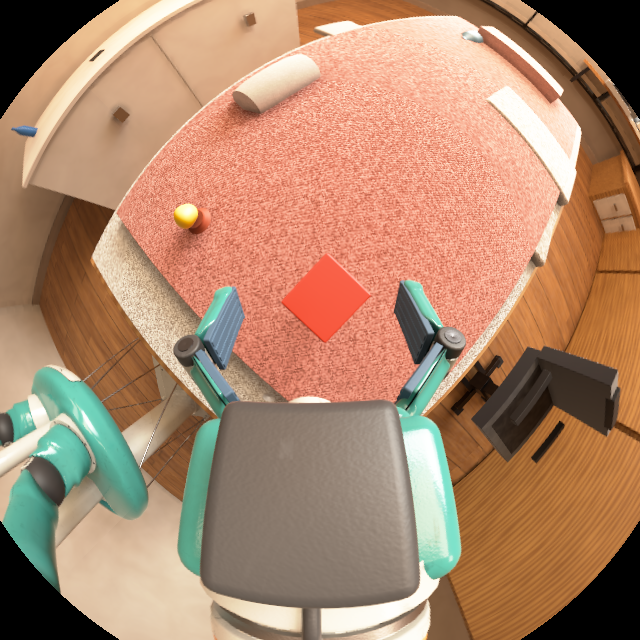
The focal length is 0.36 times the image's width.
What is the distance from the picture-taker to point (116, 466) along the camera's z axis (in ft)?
0.945

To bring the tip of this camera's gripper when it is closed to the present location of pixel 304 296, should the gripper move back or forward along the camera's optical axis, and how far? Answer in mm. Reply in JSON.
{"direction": "forward", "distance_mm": 59}

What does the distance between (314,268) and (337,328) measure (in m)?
0.056

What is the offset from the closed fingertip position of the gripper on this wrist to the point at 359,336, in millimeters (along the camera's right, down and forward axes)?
(68, 41, 244)

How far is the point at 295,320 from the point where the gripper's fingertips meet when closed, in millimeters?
245

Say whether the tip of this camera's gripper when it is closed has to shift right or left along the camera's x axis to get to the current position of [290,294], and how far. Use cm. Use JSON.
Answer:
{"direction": "left", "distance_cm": 2.4}

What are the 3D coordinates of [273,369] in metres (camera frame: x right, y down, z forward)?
(-0.082, 0.087, 0.389)

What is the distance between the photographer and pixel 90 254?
3.710 ft

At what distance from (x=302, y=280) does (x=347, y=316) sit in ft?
0.163

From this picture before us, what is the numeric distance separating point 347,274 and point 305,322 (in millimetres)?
55

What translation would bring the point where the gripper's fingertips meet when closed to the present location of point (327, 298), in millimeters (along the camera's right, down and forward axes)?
(8, -5, 59)

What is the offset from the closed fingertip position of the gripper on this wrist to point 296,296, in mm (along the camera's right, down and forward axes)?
(-19, -7, 59)

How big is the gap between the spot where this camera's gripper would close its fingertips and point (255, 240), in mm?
278

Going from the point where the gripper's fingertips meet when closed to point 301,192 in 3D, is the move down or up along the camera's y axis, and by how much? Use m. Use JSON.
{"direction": "up", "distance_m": 0.206}

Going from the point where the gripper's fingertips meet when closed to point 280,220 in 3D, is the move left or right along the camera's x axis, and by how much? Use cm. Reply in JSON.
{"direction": "left", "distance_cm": 6.6}

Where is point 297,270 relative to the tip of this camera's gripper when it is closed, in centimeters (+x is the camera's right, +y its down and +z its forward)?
(-3.6, -6.8, 23.1)

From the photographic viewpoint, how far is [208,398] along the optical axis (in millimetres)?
82

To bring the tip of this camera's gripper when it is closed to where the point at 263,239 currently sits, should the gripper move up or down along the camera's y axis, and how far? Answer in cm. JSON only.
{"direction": "up", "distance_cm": 12.3}

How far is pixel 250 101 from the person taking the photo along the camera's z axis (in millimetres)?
290

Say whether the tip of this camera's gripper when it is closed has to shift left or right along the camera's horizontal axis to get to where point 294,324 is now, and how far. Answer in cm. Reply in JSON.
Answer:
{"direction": "left", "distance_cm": 4.1}
